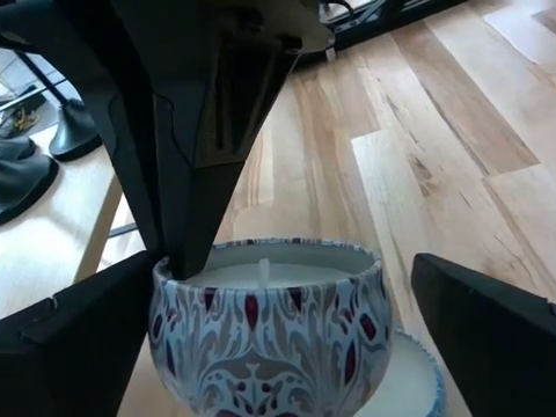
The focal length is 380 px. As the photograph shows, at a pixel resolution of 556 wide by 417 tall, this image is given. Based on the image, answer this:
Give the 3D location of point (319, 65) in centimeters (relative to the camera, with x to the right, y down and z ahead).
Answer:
(5.8, -20.6, 54.6)

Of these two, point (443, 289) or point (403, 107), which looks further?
point (403, 107)

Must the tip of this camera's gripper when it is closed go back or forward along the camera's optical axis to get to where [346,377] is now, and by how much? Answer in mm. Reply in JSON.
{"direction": "back", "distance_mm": 30}

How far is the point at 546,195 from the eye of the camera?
11.25 inches

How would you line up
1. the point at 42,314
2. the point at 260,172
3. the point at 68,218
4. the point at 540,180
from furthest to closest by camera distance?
the point at 260,172
the point at 540,180
the point at 68,218
the point at 42,314

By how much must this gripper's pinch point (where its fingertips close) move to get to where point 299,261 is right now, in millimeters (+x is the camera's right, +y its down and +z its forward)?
(4, -3, 14)

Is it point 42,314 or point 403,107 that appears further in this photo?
point 403,107

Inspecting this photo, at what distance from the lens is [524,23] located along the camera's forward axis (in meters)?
0.43

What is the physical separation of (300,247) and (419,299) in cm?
3.9

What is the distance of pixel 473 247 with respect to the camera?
0.28m

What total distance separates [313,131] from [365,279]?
37.1 cm

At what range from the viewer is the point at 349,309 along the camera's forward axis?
0.267 ft

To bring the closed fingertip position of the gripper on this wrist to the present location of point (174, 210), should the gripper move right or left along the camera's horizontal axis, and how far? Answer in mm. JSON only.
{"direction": "left", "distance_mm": 32}

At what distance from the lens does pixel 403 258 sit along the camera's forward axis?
0.29 metres

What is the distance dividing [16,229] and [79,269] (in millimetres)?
87

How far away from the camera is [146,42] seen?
0.08 m

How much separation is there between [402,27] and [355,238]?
36.4 centimetres

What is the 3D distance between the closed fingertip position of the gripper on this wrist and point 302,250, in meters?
0.02

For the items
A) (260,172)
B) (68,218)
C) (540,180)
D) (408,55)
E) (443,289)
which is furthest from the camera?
(408,55)

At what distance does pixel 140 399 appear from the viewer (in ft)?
0.95

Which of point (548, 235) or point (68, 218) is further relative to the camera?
point (548, 235)

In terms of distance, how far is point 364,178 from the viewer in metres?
0.36

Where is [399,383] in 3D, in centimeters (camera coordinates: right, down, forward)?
(6.5, 9.5, 20.6)

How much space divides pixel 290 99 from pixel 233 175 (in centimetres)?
42.4

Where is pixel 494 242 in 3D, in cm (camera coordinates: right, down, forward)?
(15.3, 2.4, 27.5)

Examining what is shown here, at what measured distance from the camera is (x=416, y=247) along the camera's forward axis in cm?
29.4

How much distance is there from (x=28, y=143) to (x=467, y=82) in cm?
43.1
